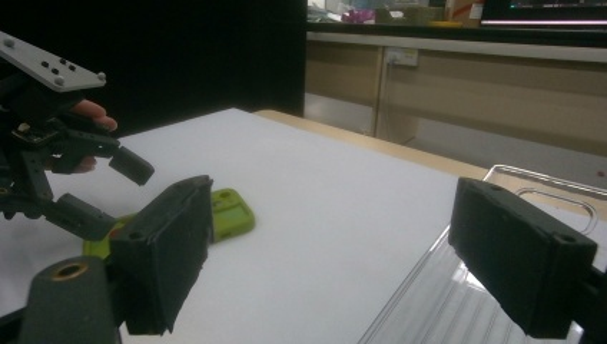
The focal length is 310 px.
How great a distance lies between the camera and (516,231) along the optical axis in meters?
0.072

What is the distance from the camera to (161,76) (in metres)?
1.046

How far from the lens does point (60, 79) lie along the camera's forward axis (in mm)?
226

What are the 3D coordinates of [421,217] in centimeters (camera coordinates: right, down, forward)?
(12.5, 4.8, 32.9)

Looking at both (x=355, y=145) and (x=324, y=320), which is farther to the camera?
(x=355, y=145)

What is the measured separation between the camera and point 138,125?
39.32 inches

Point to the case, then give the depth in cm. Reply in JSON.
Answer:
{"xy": [234, 211], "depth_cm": 32.6}

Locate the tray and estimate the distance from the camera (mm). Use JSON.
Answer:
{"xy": [438, 297], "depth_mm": 235}

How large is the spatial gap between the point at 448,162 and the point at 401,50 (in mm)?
1284

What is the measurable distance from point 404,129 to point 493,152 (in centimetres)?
56.4

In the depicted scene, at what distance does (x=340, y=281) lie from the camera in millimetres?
252

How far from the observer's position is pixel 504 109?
140.0 centimetres

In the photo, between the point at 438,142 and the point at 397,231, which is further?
the point at 438,142

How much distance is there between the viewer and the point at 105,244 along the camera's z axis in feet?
0.902

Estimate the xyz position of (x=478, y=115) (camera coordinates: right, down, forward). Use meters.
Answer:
(0.841, -0.273, 1.484)

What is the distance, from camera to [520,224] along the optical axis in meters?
0.071

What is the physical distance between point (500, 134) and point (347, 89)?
0.864 metres

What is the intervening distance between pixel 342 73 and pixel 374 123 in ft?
1.177

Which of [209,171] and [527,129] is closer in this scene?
[209,171]
